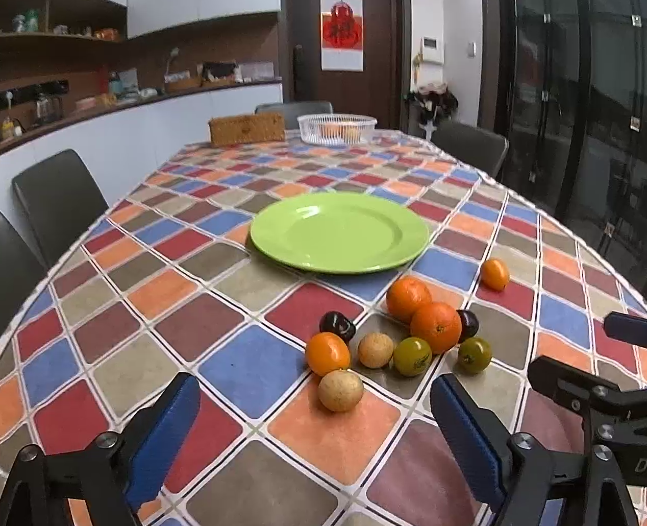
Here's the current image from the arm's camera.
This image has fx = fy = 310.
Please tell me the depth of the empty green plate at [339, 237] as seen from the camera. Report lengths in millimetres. 395 millimetres.
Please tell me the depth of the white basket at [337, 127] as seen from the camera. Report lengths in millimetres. 910 millimetres.
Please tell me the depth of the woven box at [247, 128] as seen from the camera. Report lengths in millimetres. 971 millimetres.
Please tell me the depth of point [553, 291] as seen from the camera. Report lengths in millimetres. 308 millimetres.
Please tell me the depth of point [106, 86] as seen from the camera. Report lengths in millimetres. 1641 millimetres.
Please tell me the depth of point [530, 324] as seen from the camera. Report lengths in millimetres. 263 millimetres.
